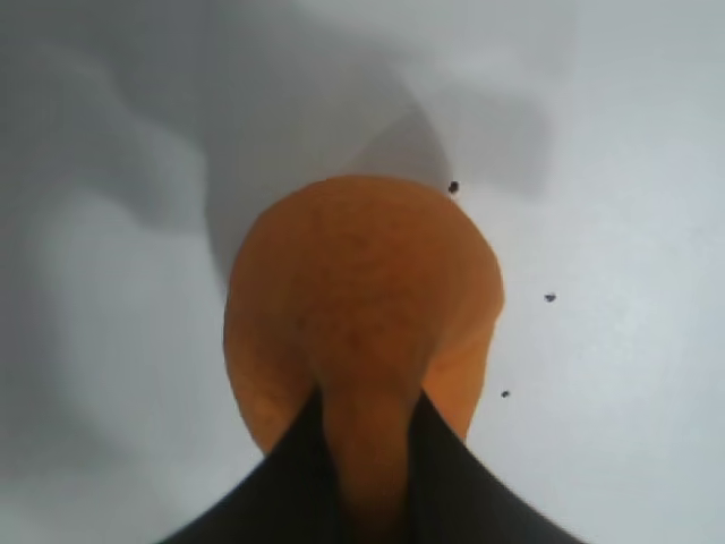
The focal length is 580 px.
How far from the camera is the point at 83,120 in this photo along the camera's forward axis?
173 mm

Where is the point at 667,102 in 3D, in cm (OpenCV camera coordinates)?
(8.0, -4.2, 15.7)

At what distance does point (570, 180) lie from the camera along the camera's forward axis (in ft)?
0.547

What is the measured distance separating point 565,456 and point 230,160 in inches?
5.87

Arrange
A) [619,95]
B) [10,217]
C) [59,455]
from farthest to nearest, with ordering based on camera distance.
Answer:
[59,455] > [10,217] > [619,95]

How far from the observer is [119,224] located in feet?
0.606

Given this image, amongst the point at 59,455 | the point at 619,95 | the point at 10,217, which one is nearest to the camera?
the point at 619,95

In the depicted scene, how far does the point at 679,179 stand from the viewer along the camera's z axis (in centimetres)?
16.4

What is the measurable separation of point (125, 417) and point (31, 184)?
8.8cm

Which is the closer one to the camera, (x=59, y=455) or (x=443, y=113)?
(x=443, y=113)

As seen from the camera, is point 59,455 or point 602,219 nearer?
point 602,219

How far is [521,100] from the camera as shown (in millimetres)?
160

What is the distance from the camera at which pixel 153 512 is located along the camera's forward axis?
22.8 cm

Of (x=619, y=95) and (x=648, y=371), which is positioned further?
(x=648, y=371)

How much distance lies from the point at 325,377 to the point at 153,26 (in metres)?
0.117

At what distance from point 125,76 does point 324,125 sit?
0.191ft

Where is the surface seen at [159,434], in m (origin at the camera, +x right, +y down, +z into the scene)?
(-0.076, 0.064, 0.214)

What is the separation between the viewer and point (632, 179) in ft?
0.542

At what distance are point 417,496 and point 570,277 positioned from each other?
12.0cm

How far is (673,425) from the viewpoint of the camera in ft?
0.635

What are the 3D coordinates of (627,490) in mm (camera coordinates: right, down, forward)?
(91, 80, 204)

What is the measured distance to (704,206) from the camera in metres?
0.166

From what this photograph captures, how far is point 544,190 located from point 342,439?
10.9cm
